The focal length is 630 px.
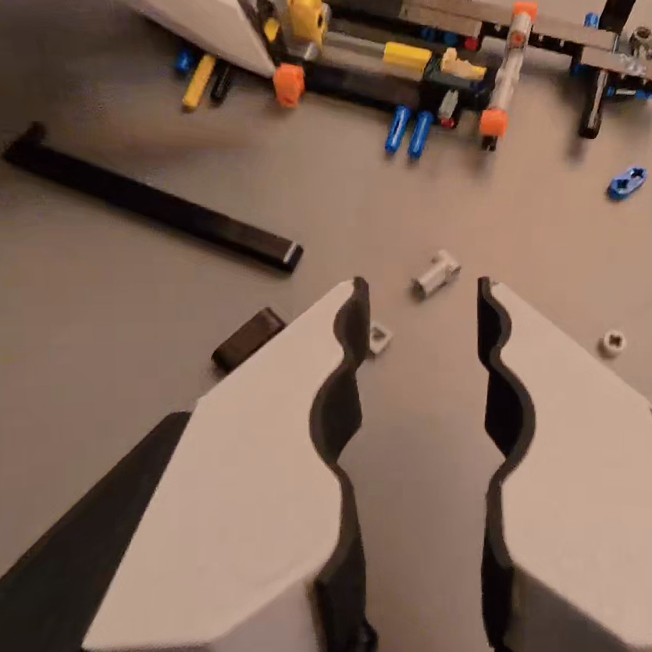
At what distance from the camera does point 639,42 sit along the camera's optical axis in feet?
0.738

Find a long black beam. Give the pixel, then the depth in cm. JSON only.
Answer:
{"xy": [151, 201], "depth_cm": 21.6}

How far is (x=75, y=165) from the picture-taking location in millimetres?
224

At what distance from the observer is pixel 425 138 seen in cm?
21.8

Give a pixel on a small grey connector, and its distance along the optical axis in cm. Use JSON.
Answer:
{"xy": [434, 274], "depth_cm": 19.7}

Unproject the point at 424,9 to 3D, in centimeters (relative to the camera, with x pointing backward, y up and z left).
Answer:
(-23.0, 11.5, -3.8)

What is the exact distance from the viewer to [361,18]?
23.6cm

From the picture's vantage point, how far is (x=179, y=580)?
72mm

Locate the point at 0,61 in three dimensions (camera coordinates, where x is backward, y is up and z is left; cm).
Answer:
(-25.0, 9.4, 11.2)

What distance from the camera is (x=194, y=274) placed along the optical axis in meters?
0.212

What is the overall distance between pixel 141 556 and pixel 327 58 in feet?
0.656

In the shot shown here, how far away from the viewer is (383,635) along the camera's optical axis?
16.6 cm

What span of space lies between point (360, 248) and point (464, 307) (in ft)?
0.131

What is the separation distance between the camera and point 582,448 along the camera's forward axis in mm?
82
